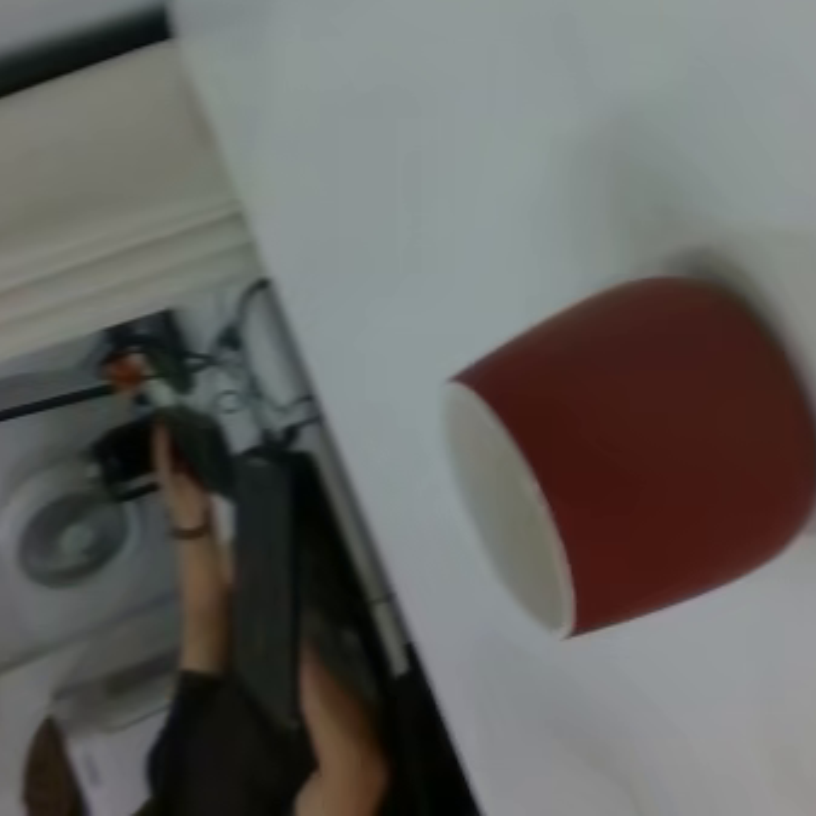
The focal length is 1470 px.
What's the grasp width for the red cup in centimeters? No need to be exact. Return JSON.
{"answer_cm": 11}
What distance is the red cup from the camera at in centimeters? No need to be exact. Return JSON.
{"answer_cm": 39}
